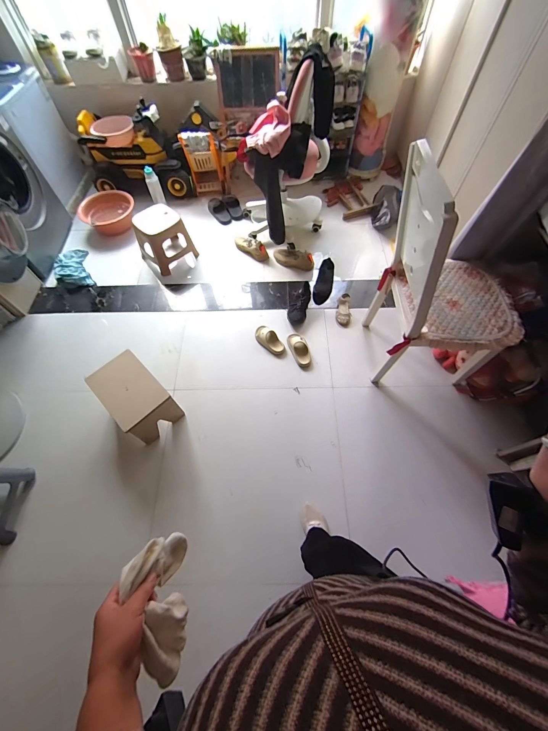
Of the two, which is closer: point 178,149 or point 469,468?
point 469,468

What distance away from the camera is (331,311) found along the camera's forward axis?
1.646 metres

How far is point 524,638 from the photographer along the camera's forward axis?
0.198 m

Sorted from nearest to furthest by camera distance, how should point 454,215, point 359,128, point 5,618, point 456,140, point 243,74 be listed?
point 454,215
point 5,618
point 456,140
point 243,74
point 359,128

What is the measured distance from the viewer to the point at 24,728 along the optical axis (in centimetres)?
100.0

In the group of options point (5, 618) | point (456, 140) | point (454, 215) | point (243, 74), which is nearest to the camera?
point (454, 215)

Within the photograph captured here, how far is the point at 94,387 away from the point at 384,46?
7.597 feet

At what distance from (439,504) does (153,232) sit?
203.1cm

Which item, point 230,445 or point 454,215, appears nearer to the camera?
point 454,215

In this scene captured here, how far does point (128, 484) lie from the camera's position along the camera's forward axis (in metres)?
1.286

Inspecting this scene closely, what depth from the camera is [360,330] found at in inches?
62.27

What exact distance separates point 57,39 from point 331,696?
303.0cm

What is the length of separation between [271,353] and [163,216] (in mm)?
1034

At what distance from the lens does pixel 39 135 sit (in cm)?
177.9

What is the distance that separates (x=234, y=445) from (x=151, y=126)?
2098 mm

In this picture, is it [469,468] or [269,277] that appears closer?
[469,468]

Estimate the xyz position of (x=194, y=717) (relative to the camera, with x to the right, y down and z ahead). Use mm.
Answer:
(-57, 251, 211)

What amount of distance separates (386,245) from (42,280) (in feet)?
6.939

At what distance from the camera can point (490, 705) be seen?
0.550 ft

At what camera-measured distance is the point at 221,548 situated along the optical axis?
119.4 cm

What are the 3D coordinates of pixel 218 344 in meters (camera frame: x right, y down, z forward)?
(-0.294, -0.113, 1.579)

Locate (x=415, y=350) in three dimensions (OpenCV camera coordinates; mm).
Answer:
(719, -79, 1511)

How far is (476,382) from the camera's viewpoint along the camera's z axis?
54.73 inches
